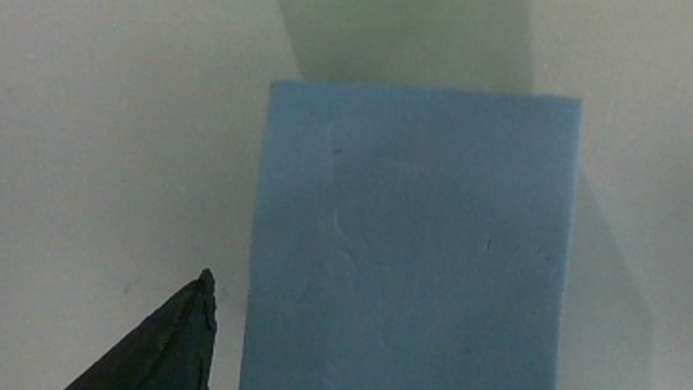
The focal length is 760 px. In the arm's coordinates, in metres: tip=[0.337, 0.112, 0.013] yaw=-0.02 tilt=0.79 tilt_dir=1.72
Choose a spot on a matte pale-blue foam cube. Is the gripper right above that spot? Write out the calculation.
Matte pale-blue foam cube: pixel (408, 253)
Spot straight below the gripper: (511, 295)
Gap right in the picture ≈ -0.018 m
Gap up in the picture ≈ 0.007 m
Picture right, in the arm's axes = (cos(yaw), sin(yaw)) = (cos(-0.02), sin(-0.02)) = (1.000, -0.020)
Picture up, in the arm's axes = (-sin(yaw), cos(yaw)) = (0.020, 1.000)
Move = gap right · picture right + gap up · picture up = -0.018 · (1.000, -0.020) + 0.007 · (0.020, 1.000) = (-0.018, 0.007) m
New position = tip + move = (0.337, 0.112) + (-0.018, 0.007) = (0.319, 0.119) m
Distance to move = √((-0.018)² + 0.007²) = 0.019 m
Lined up (within 0.02 m)? 0.019 < 0.02, so yes
